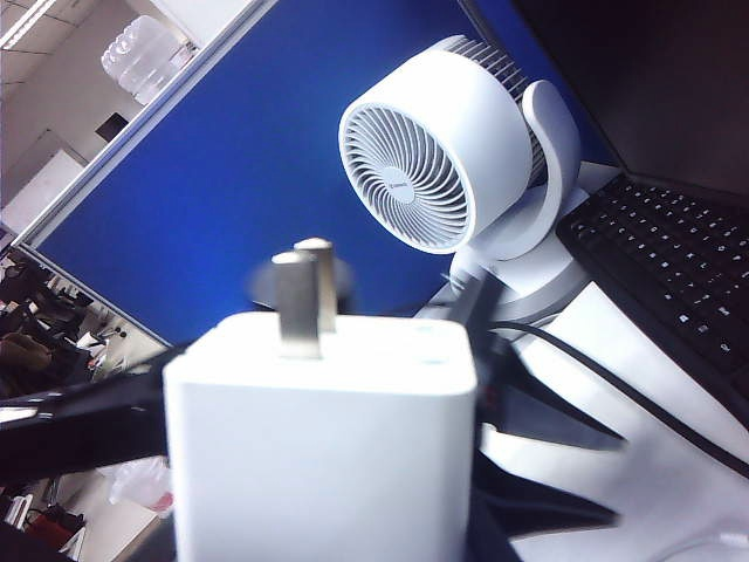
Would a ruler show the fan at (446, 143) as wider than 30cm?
no
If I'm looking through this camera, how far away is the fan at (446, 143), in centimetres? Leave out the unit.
47.2
